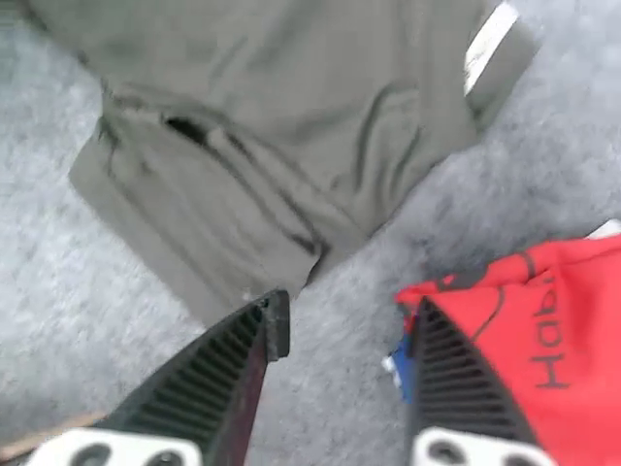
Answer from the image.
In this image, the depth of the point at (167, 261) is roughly 23 centimeters.
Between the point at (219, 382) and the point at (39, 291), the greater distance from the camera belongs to the point at (39, 291).
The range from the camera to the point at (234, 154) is 22 centimeters.
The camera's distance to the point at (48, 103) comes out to 20 centimeters.
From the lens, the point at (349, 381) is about 25 centimeters away.
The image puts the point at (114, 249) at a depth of 22 centimeters.
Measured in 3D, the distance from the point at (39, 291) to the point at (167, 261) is 6 centimeters.
